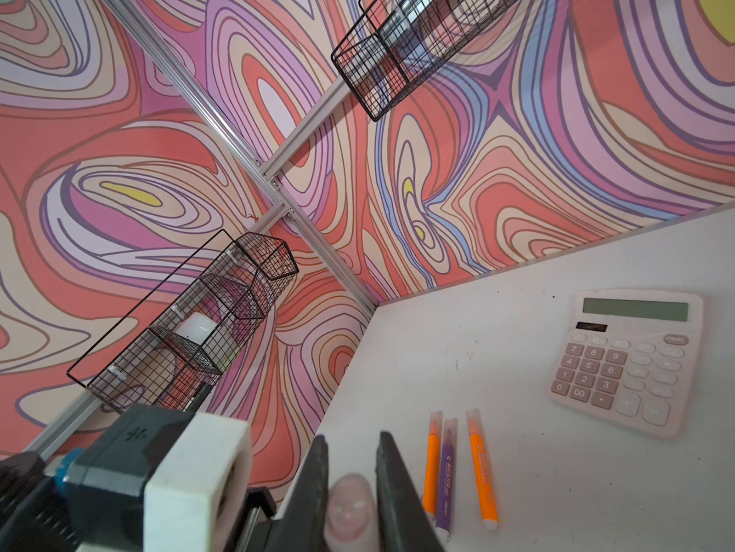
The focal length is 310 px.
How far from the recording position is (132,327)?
1.743 feet

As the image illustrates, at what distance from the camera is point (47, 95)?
1.717 ft

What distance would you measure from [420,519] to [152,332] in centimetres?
60.2

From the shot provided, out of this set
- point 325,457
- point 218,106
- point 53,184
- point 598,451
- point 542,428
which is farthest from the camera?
point 218,106

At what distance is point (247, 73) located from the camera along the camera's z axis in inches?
25.51

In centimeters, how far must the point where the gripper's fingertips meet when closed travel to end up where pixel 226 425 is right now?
4.5

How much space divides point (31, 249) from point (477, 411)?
736 millimetres

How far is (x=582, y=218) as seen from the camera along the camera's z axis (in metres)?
0.555

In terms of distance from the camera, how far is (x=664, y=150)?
45.9cm

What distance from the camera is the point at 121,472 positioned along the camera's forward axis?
84 mm

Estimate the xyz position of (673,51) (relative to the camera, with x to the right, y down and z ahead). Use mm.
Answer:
(371, -256, 401)

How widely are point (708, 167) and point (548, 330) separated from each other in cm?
29.0

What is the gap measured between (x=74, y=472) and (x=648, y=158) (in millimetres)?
658

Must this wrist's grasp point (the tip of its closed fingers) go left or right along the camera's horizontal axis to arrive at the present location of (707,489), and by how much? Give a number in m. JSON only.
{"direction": "right", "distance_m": 0.287}

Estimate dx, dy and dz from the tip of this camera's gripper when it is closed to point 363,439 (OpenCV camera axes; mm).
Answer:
(-2, 226, 462)

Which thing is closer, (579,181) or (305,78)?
(579,181)

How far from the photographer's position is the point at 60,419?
0.428 metres

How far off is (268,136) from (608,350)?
736mm

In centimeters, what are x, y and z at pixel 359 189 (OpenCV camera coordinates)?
(-2.3, -18.9, 71.9)

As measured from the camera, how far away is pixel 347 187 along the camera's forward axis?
730 mm

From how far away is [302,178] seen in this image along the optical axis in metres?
0.768

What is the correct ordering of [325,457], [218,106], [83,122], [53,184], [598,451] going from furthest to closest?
[218,106], [83,122], [53,184], [598,451], [325,457]

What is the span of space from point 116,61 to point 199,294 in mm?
499

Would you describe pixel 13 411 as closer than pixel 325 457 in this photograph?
No

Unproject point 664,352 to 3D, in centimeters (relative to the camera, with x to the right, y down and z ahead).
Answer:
(30.6, 7.4, 33.9)

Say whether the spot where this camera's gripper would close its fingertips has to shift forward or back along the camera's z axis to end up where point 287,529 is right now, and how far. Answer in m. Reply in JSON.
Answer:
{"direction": "back", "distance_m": 0.034}

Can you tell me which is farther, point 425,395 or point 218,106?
point 218,106
